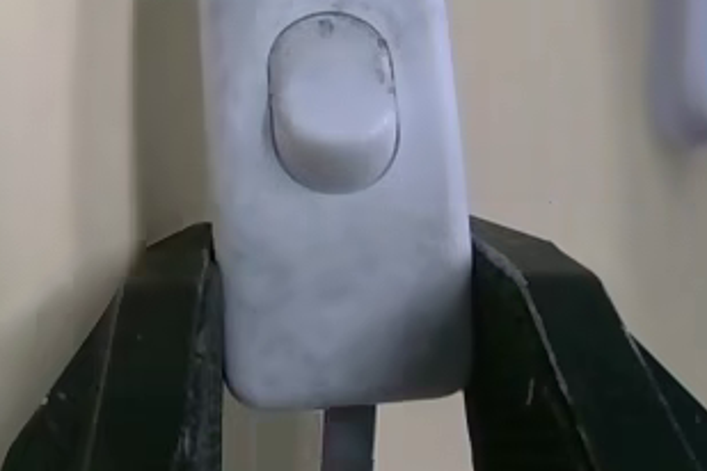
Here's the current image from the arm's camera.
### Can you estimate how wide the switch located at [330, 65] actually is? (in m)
0.012 metres

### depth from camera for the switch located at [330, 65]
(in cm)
8.5 centimetres

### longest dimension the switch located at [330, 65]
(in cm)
1.8 centimetres

